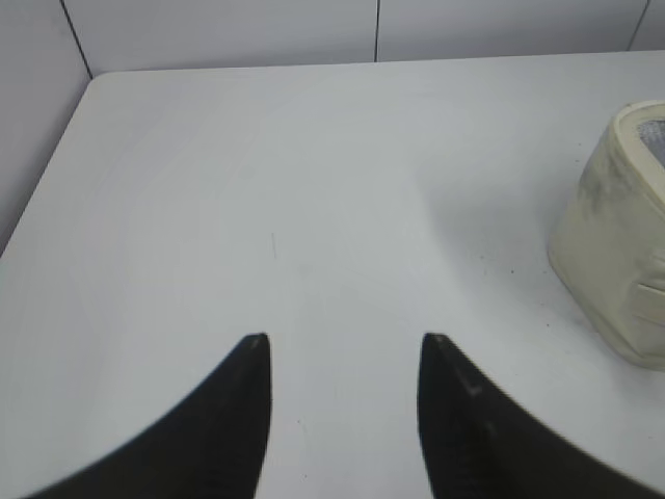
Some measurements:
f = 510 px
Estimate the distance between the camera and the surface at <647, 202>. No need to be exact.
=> 12 inches
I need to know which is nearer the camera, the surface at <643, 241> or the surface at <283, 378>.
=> The surface at <643, 241>
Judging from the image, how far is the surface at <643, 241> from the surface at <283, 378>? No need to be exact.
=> 10 inches
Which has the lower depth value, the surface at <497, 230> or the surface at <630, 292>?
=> The surface at <630, 292>
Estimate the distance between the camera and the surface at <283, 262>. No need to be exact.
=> 18 inches
